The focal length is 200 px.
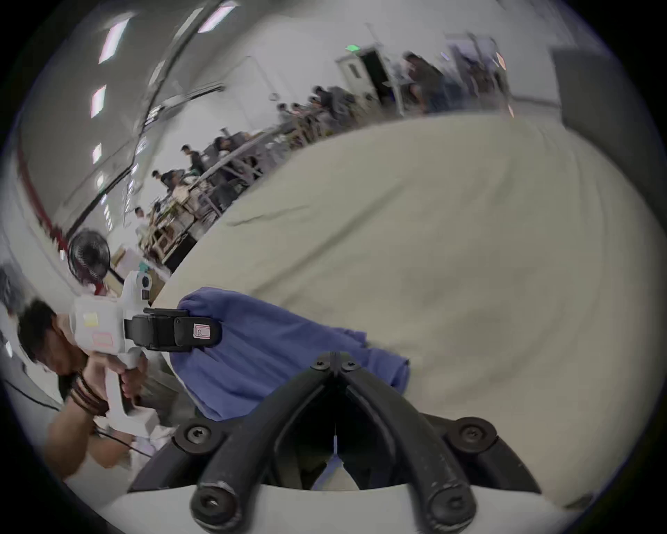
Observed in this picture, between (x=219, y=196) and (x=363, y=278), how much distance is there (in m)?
2.45

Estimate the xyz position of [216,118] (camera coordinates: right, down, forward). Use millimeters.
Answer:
(-5364, -6833, 6337)

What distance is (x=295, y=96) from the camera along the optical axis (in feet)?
17.03

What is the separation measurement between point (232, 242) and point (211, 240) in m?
0.23

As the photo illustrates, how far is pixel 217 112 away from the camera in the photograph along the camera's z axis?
19.945ft

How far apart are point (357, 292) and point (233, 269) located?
1.216 ft

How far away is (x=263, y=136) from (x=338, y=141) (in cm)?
53.4

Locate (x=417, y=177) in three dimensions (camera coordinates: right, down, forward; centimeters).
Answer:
(21.2, -22.7, 43.7)

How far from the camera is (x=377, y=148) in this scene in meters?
0.68

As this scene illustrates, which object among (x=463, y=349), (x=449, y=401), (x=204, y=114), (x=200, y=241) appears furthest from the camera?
(x=204, y=114)

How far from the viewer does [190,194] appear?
193.1 cm

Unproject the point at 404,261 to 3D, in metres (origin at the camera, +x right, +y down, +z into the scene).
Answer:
(0.110, -0.008, 0.293)

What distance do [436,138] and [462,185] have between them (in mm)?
385

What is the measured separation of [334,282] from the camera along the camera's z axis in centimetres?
32.3

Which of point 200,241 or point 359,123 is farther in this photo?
point 359,123

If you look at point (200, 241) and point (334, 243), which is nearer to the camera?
point (334, 243)

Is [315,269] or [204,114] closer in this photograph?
[315,269]

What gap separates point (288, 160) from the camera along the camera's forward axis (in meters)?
1.20

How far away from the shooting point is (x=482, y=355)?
164 millimetres

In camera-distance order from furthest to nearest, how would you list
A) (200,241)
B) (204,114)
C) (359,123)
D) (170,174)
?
1. (204,114)
2. (359,123)
3. (170,174)
4. (200,241)

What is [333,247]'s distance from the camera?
1.259 feet

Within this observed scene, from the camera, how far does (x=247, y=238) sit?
23.01 inches

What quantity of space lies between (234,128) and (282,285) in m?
9.90
